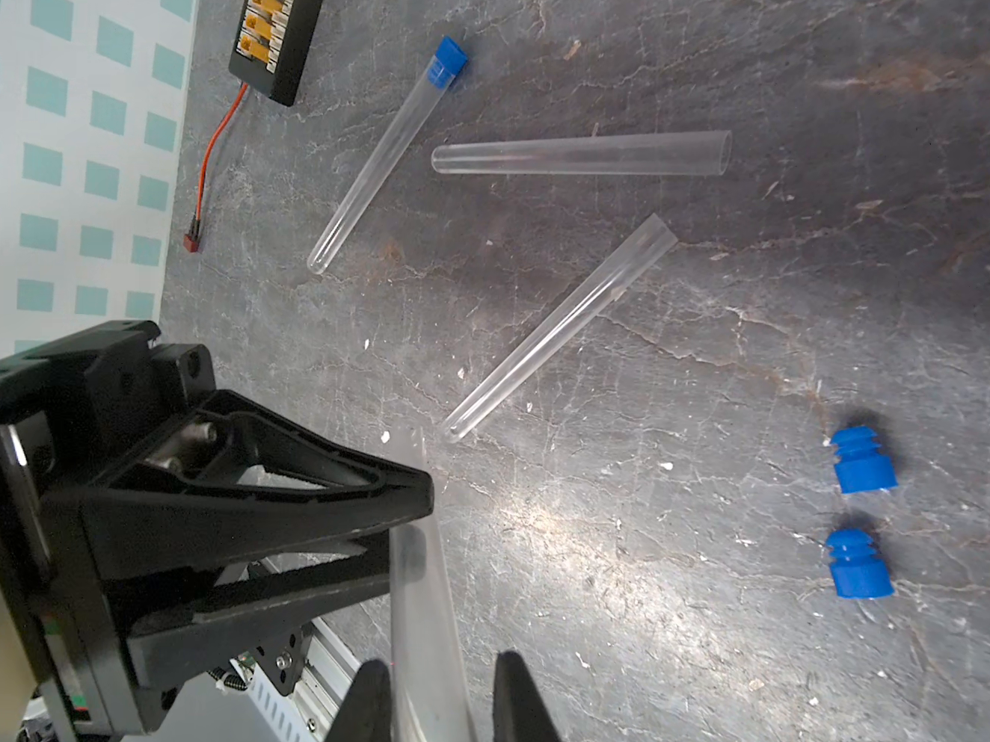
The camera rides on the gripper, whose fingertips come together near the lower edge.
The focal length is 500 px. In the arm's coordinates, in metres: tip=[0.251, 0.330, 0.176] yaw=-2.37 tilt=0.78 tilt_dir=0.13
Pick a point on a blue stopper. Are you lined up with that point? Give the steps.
Blue stopper: at (858, 569)
Going straight down, the gripper lands at: (667, 526)
Error right in the image ≈ 0.065 m
Error up in the image ≈ -0.002 m
Image right, in the arm's axes = (cos(yaw), sin(yaw)) = (cos(-2.37), sin(-2.37)) = (-0.717, -0.697)
Image up, in the arm's axes = (-sin(yaw), cos(yaw)) = (0.697, -0.717)
Move = error right × image right + error up × image up = 0.065 × (-0.717, -0.697) + (-0.002) × (0.697, -0.717) = (-0.048, -0.044) m
Target = tip + move = (0.251, 0.330) + (-0.048, -0.044) = (0.203, 0.286) m
Distance to move = √((-0.048)² + (-0.044)²) = 0.065 m
Lined up (within 0.02 m)? 0.065 ≥ 0.02, so no
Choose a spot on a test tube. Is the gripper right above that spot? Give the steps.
Test tube: at (449, 58)
Going straight down, the gripper lands at: (667, 526)
Error right in the image ≈ -0.109 m
Error up in the image ≈ 0.225 m
Image right, in the arm's axes = (cos(yaw), sin(yaw)) = (cos(-2.37), sin(-2.37)) = (-0.717, -0.697)
Image up, in the arm's axes = (-sin(yaw), cos(yaw)) = (0.697, -0.717)
Move = error right × image right + error up × image up = -0.109 × (-0.717, -0.697) + 0.225 × (0.697, -0.717) = (0.235, -0.085) m
Target = tip + move = (0.251, 0.330) + (0.235, -0.085) = (0.486, 0.245) m
Distance to move = √(0.235² + (-0.085)²) = 0.250 m
Lined up (within 0.02 m)? 0.250 ≥ 0.02, so no
